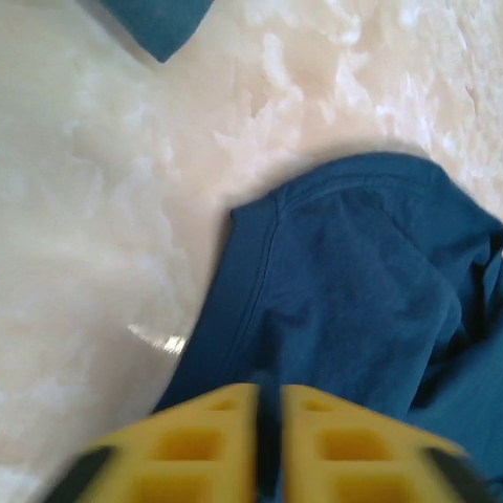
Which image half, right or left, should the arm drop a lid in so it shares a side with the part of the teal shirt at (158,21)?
Left

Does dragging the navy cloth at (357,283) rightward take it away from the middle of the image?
Yes

